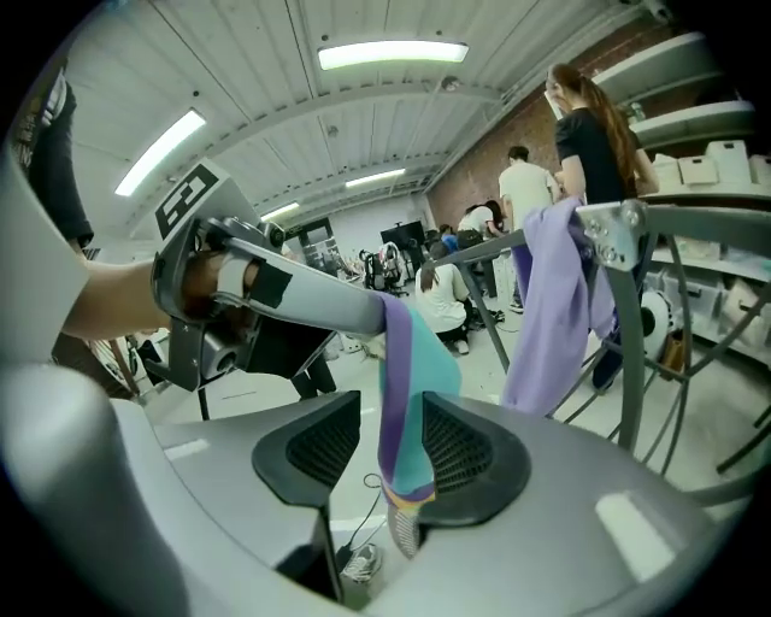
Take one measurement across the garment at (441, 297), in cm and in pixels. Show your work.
True span ≈ 48.7 cm
Edges: (436, 267), (448, 330)
Span in pixels = √((448 − 436)² + (330 − 267)²) = 64 px
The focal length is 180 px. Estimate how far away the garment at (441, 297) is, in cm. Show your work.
Depth = focal length × true span ÷ span in pixels = 180 × 48.7 ÷ 64 = 137.0 cm
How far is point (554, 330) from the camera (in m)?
0.15
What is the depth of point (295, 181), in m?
2.86
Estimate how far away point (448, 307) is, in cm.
132.3
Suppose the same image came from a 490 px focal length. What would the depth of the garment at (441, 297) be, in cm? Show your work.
Depth = focal length × true span ÷ span in pixels = 490 × 48.7 ÷ 64 = 372.9 cm
